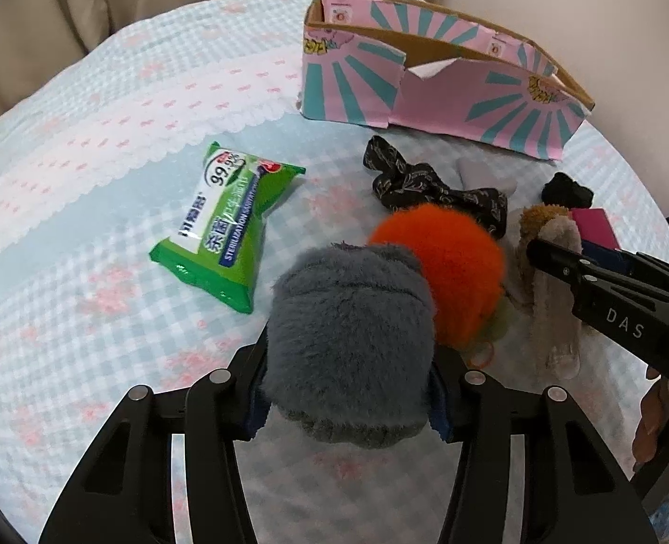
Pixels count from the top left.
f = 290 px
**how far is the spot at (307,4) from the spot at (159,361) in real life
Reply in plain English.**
Roughly 0.627 m.

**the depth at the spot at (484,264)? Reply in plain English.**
The depth is 0.121 m.

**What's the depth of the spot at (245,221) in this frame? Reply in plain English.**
Maybe 0.164 m.

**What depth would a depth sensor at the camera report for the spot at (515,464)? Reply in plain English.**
Close to 0.129 m.

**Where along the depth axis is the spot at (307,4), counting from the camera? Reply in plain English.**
Looks like 0.390 m.

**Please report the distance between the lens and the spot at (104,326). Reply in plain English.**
I'd estimate 0.153 m.

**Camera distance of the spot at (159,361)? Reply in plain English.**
Maybe 0.150 m.

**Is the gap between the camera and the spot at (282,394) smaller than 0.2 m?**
yes

